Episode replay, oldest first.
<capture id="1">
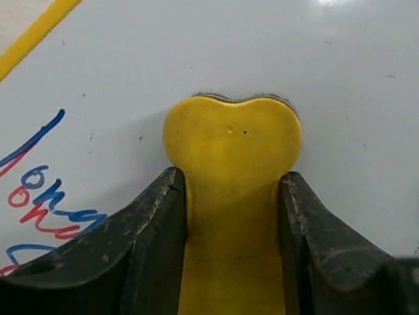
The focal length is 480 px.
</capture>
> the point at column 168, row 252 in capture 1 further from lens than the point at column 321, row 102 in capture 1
nope
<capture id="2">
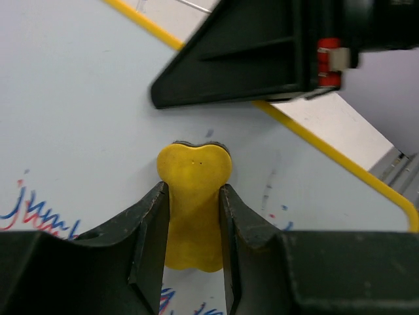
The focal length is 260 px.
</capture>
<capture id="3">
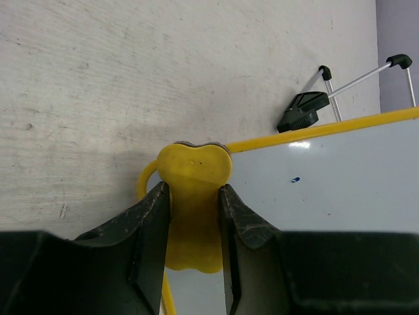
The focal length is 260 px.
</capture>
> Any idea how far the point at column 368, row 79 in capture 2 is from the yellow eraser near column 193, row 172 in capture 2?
roughly 21.7 inches
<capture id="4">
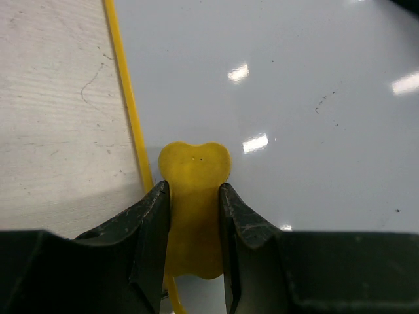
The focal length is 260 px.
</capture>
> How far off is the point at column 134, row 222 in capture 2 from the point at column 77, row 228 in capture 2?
roughly 3.7 inches
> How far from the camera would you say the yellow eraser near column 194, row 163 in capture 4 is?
roughly 5.3 inches
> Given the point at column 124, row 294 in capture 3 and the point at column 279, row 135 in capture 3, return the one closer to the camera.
the point at column 124, row 294 in capture 3
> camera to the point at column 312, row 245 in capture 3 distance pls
roughly 1.3 inches
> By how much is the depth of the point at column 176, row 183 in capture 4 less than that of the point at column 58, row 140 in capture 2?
0.8 inches
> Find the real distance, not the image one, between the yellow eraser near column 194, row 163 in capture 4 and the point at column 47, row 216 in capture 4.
roughly 3.1 inches
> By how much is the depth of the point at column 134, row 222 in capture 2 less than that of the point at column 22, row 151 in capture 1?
2.6 inches
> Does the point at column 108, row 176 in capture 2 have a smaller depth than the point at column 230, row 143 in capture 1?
nope
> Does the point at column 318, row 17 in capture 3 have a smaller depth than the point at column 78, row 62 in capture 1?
nope
